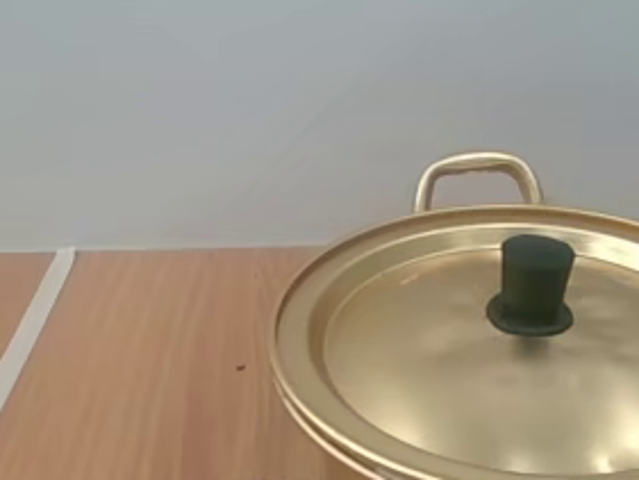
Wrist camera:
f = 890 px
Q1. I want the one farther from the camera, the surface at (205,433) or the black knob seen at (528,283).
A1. The surface at (205,433).

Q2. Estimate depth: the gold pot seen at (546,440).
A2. 23.8 cm.

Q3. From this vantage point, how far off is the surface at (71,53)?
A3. 45.4 cm.

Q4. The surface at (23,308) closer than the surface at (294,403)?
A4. No.

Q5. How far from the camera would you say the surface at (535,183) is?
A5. 36.7 cm.

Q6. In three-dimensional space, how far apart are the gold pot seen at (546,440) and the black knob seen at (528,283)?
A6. 5.1 cm.

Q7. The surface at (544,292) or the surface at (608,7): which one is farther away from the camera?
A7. The surface at (608,7).

